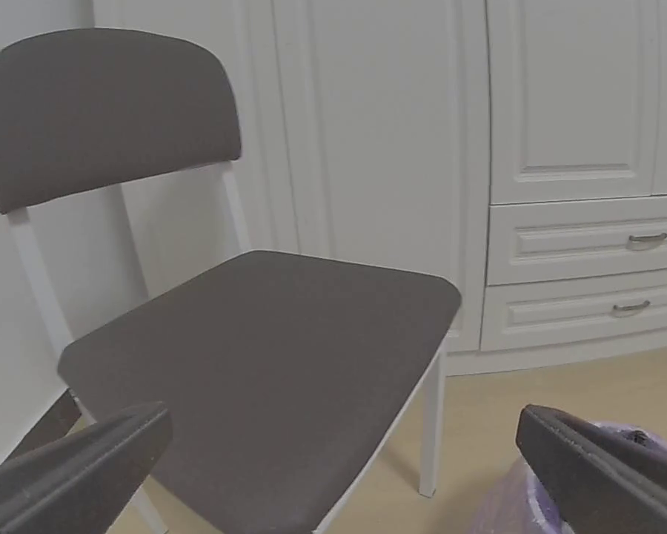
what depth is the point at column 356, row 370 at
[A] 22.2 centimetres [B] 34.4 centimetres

[B]

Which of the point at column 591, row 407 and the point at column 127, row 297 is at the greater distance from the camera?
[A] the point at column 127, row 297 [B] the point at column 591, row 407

[A]

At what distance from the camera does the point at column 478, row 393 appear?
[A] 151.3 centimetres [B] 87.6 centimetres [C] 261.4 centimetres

[B]

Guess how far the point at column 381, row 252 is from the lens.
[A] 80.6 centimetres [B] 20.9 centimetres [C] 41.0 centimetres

[A]

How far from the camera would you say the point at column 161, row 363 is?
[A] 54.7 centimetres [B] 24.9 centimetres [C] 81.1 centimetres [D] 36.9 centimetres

[D]

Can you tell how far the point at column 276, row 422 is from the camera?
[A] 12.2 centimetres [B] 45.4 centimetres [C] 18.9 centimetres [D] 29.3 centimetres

[D]

